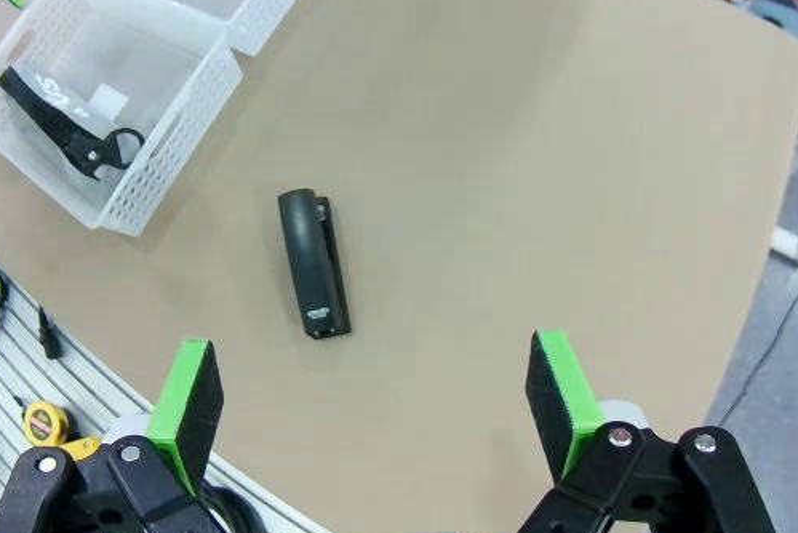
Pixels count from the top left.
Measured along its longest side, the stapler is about 4.5 inches.
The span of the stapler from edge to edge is 1.5 inches.
